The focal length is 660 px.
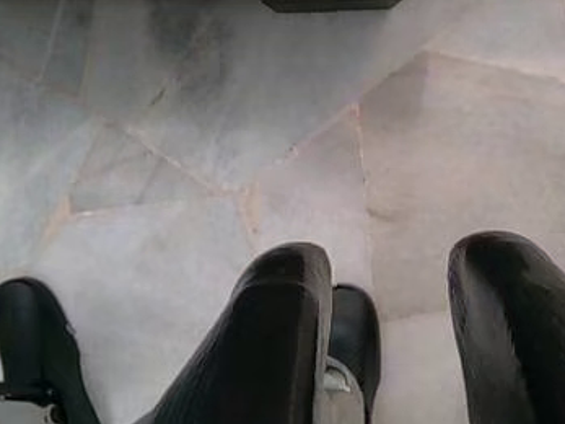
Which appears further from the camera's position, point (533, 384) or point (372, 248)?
point (372, 248)

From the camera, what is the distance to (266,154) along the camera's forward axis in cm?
65.9

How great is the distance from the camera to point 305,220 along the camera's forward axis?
65.1 centimetres

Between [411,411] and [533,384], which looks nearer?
[533,384]

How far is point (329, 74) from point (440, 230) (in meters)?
0.191

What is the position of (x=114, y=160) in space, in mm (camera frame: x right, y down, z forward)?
(-169, -52, 677)

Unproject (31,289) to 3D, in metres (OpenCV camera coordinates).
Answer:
(-0.247, 0.076, 0.671)

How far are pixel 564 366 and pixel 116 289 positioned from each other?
0.640 meters

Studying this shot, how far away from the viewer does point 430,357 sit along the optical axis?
0.631 metres

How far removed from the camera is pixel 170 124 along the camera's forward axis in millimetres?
672

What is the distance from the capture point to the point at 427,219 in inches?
25.09

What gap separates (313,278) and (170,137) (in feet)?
1.976

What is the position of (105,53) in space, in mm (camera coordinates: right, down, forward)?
(-181, -162, 683)

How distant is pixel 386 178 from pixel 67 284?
33.6 cm

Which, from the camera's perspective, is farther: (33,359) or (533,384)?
(33,359)

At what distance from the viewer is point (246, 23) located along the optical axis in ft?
2.188

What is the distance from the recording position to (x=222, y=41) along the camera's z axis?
26.34 inches

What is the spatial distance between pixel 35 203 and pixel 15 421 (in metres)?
0.218

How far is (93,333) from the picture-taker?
2.202ft

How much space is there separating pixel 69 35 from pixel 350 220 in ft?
1.136

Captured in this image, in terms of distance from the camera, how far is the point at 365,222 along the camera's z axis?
644 mm
